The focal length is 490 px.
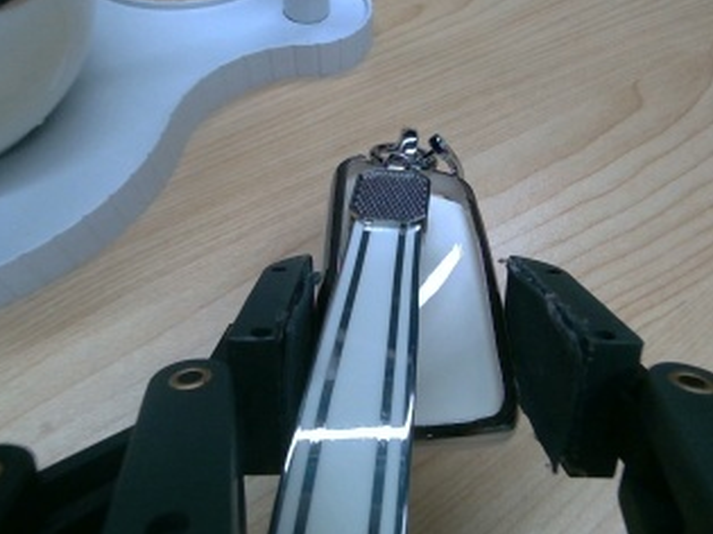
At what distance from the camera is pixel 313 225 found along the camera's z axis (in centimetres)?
17.0

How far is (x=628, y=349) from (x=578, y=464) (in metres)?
0.021

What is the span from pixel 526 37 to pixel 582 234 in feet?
0.377

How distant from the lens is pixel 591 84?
0.214 meters

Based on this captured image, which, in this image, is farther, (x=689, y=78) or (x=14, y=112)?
(x=689, y=78)

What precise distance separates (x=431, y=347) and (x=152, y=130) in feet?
0.439

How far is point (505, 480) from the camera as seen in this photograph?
12.8 cm

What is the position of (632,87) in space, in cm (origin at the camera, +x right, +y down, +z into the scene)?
(12.2, -7.9, 21.4)

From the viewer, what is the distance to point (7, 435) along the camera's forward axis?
0.428ft

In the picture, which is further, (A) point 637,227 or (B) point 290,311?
(A) point 637,227

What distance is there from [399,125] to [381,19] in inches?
2.88

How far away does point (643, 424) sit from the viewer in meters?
0.066

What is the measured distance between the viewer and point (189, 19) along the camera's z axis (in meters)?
0.210

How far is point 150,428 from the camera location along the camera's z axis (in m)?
0.059

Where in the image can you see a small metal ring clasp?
(408, 150)

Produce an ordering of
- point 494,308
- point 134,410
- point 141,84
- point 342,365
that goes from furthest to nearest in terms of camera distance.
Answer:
point 141,84
point 134,410
point 494,308
point 342,365

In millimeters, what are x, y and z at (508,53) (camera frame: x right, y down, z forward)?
(70, -99, 224)

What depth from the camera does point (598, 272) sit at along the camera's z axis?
162 millimetres
